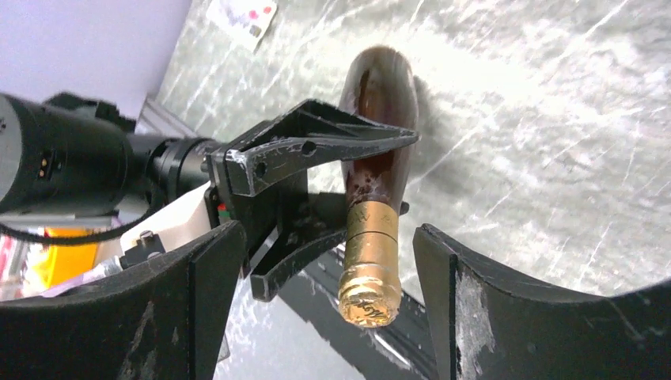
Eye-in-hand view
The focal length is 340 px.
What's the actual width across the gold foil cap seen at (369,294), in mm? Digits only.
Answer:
27
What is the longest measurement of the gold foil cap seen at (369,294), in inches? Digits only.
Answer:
2.6
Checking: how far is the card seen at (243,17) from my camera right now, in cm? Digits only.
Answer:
59.2
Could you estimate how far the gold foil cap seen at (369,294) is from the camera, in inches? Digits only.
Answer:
6.2
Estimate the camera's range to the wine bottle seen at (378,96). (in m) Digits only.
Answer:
0.272
